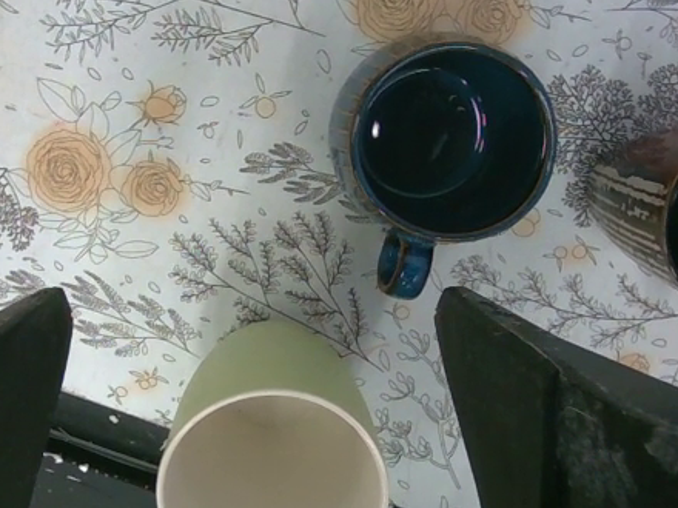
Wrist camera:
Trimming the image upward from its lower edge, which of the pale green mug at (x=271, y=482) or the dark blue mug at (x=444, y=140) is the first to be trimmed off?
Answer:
The pale green mug
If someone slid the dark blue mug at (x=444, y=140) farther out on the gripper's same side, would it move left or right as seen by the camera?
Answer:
Right
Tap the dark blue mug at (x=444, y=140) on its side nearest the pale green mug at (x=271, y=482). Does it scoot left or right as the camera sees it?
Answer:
Right
